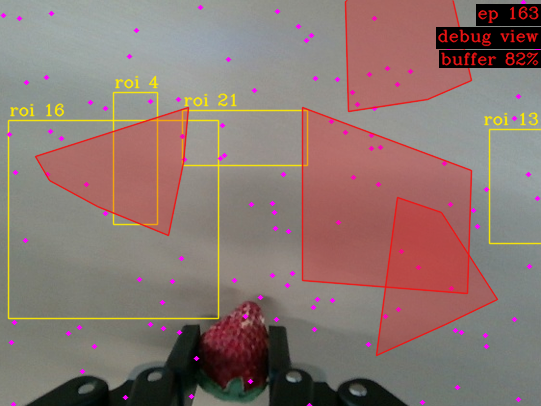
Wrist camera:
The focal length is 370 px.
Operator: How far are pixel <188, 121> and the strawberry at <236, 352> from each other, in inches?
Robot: 3.6
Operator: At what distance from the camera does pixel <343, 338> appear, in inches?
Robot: 6.6
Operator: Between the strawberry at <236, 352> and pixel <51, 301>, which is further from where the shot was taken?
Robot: pixel <51, 301>
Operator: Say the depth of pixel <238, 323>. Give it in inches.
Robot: 5.7
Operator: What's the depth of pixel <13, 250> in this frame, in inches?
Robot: 6.3
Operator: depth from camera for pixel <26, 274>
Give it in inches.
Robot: 6.4
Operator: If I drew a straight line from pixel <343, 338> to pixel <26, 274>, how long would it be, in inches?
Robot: 5.8
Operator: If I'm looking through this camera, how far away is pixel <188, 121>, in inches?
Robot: 5.9
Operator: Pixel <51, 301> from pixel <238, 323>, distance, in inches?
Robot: 3.6
